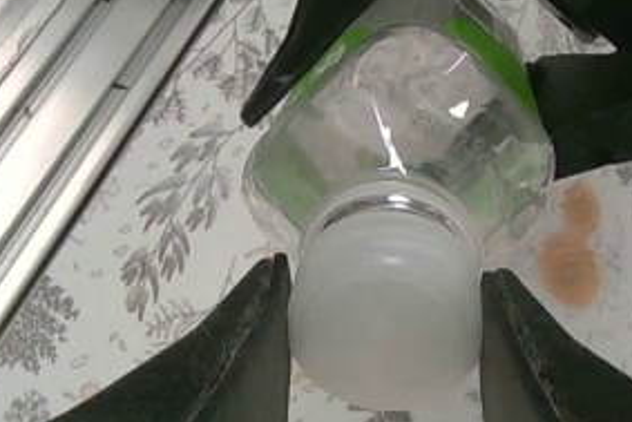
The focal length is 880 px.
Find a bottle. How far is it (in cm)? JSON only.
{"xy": [423, 65], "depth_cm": 18.3}
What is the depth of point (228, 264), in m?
0.434
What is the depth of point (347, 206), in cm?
15.2
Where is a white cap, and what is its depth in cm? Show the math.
Location: (387, 318)
Edge pixels: (385, 206), (385, 409)
Apparent size = 409 - 206 = 203 px
Physical size ≈ 3.4 cm
Depth = focal length · physical size / apparent size = 880 · 3.4 / 203 = 14.7 cm
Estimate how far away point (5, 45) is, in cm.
41.3
